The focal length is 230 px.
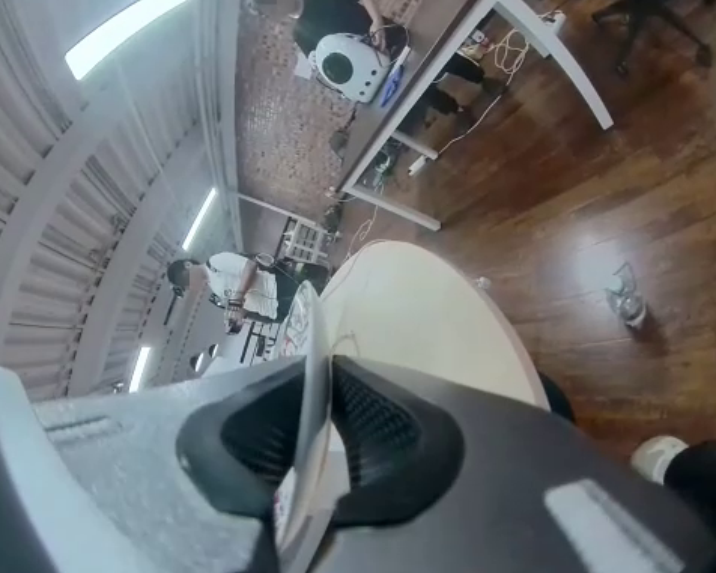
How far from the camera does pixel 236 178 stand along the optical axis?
3995mm

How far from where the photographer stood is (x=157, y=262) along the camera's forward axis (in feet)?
9.933

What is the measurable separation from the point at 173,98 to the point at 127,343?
3.874 m

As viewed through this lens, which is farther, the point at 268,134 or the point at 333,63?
the point at 268,134

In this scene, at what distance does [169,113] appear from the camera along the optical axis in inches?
69.08

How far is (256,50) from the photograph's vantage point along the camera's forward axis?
5.232 ft

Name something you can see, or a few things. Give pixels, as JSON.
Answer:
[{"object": "plate", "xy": [307, 321]}]

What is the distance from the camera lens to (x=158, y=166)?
5.485 ft

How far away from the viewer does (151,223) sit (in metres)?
2.097

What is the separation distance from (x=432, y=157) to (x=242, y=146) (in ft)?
10.806

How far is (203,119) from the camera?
2082 mm

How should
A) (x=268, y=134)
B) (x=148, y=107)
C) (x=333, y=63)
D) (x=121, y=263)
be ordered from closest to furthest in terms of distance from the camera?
(x=333, y=63)
(x=148, y=107)
(x=121, y=263)
(x=268, y=134)

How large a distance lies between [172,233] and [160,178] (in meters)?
1.381

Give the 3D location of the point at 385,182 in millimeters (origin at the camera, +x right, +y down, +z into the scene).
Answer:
(357, -1224, 2547)

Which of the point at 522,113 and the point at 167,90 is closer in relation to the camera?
the point at 522,113

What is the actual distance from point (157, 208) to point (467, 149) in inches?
135.02

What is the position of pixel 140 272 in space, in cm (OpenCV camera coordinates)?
(-333.2, -7.5, 261.6)

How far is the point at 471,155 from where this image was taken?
1273 mm
